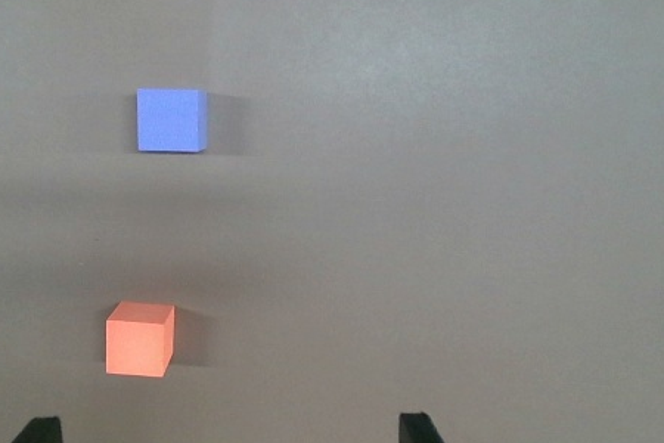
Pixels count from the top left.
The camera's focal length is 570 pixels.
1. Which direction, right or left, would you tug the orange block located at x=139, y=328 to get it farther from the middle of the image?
Left.
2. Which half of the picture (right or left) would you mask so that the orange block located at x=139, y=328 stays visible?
Right.
